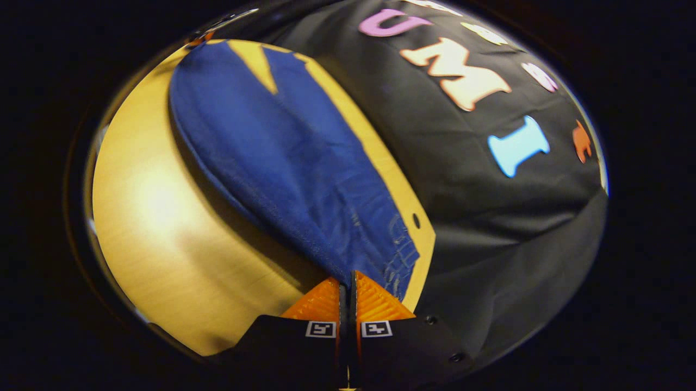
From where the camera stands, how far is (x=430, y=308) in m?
0.564

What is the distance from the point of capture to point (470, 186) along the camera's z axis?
0.510m

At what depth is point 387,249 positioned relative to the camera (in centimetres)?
31.9

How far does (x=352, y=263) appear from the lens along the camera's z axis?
22.9cm

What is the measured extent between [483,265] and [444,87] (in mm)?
831

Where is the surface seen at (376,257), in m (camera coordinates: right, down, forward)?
(0.047, 0.112, 0.280)

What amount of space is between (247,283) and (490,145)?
681mm

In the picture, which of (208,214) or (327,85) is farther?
(327,85)

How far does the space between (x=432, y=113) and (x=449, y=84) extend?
14.3 cm

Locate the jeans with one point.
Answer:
(272, 146)

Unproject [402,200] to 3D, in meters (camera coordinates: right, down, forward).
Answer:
(0.160, 0.003, 0.505)

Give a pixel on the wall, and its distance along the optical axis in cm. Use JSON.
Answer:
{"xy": [489, 190], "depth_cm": 47.6}

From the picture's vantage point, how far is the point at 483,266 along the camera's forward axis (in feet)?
1.830

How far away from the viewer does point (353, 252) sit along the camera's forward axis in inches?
9.57

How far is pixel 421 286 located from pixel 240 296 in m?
0.400

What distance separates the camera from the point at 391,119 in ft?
1.785

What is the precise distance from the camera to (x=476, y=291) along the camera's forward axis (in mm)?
480

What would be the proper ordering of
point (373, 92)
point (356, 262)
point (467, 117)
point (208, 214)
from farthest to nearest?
1. point (373, 92)
2. point (467, 117)
3. point (356, 262)
4. point (208, 214)

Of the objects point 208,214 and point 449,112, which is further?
point 449,112
